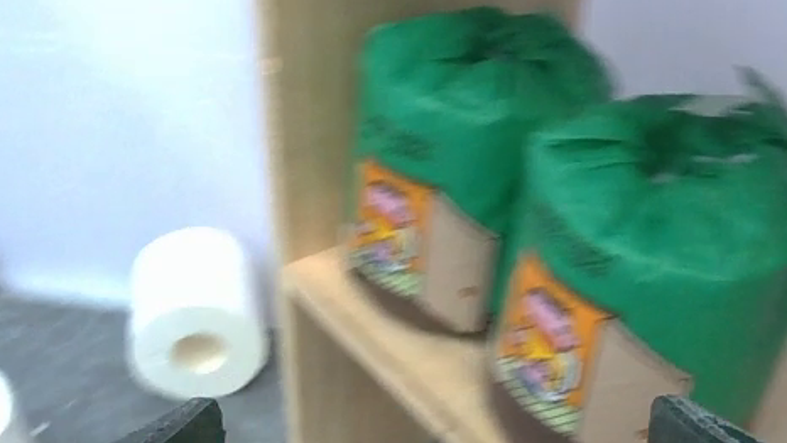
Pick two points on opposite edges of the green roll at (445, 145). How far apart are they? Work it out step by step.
Physical size: about 13.7 cm
Edge pixels: (370, 286), (515, 15)
Apparent size = sqrt((515 - 370)^2 + (286 - 15)^2) = 307 px
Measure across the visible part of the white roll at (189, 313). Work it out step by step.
Physical size: about 9.2 cm
Edge pixels: (131, 320), (257, 306)
Apparent size = sqrt((257 - 131)^2 + (320 - 306)^2) = 127 px
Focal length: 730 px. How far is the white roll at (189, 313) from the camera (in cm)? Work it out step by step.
Depth = focal length * physical size / apparent size = 730 * 9.2 / 127 = 52.9 cm
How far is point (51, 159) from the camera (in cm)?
62.6
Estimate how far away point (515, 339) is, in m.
0.26
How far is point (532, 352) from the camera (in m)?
0.25
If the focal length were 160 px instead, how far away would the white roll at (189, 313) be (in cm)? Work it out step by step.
Depth = focal length * physical size / apparent size = 160 * 9.2 / 127 = 11.6 cm
